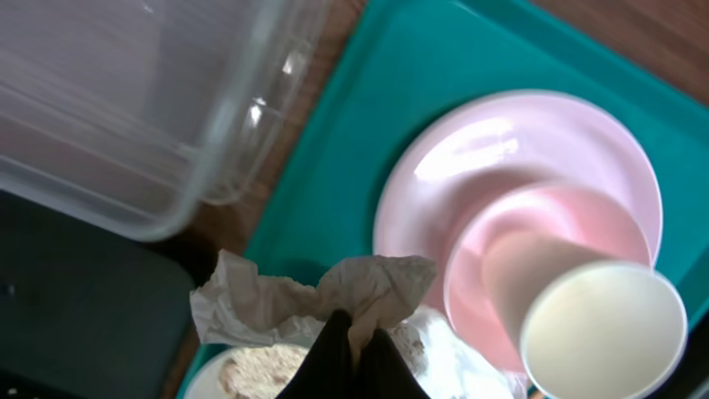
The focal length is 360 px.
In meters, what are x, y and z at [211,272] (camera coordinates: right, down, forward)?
(-0.103, 0.051, 0.256)

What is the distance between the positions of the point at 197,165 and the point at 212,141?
0.019 m

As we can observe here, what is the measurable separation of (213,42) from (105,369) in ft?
0.822

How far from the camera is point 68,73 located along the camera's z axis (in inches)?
8.96

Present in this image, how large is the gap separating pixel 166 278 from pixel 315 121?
0.507 feet

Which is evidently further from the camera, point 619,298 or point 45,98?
point 45,98

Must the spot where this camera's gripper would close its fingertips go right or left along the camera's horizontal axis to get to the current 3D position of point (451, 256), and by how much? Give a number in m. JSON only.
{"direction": "right", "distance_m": 0.061}

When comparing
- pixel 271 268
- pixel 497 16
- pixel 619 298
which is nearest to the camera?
pixel 619 298

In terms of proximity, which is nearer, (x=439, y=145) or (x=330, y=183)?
(x=439, y=145)

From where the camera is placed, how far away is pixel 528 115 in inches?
8.69

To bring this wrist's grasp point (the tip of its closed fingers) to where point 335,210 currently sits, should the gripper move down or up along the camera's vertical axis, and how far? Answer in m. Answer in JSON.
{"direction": "up", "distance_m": 0.027}

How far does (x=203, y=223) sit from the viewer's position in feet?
0.814

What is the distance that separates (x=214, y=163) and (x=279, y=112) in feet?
0.182

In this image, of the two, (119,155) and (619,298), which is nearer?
(619,298)

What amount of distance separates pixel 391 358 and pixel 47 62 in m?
0.283

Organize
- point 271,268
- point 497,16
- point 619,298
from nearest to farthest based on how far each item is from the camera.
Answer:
point 619,298
point 497,16
point 271,268

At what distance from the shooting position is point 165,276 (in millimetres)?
254

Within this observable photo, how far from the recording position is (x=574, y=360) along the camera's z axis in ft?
0.560

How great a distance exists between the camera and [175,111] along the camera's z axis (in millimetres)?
233

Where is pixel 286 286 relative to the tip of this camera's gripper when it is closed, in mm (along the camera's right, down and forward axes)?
(-19, -8, 11)

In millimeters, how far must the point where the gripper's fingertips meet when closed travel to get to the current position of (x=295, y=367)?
183

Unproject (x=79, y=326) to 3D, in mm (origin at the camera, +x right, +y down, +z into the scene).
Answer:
(-202, 92, 261)

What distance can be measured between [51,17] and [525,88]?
30.2cm

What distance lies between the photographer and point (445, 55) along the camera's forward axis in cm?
22.8

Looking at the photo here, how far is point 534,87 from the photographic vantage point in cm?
23.2

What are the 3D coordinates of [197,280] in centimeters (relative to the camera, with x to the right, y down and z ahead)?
(-11.3, 5.7, 25.6)

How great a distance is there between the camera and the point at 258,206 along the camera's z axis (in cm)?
24.7
